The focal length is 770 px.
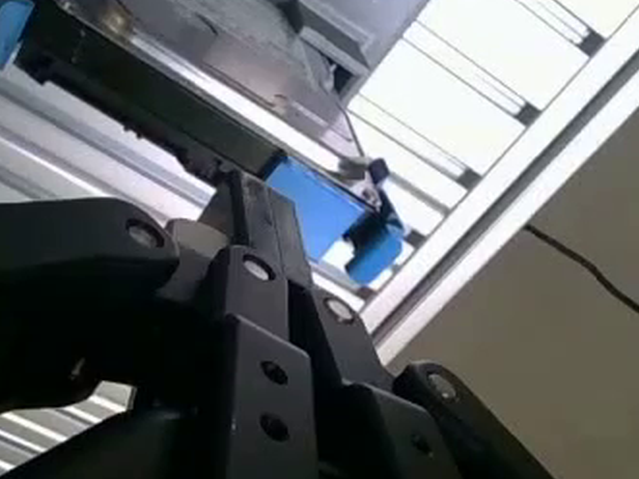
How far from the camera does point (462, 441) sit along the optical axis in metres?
0.110

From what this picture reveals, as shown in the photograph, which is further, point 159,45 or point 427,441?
point 159,45

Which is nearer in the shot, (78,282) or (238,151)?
(78,282)

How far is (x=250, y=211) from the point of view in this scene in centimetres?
14.4

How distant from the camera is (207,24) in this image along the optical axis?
0.714ft

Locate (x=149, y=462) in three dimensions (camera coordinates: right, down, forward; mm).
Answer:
(-18, 24, 79)

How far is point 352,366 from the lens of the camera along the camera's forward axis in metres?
0.112

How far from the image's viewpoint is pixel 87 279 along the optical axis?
0.311ft

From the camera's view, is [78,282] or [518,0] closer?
[78,282]

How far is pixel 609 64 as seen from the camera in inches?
13.95

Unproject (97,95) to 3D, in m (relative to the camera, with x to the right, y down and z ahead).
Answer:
(-0.053, -0.034, 0.176)

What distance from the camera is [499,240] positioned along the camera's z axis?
15.55 inches

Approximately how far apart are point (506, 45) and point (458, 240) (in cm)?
10.3

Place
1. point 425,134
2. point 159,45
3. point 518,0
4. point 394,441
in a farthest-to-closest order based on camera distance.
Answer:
point 425,134, point 518,0, point 159,45, point 394,441

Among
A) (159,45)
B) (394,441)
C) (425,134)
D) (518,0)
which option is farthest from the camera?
(425,134)

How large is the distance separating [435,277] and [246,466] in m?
0.338

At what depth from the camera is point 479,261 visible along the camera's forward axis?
0.402 m

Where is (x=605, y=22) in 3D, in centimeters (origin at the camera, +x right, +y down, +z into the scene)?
(12.1, -9.3, 34.4)

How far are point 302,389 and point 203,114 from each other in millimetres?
104

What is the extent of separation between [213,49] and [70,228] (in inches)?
4.51

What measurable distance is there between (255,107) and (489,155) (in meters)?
0.204

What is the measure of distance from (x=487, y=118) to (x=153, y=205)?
16.1 cm

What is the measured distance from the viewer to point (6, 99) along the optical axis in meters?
0.327
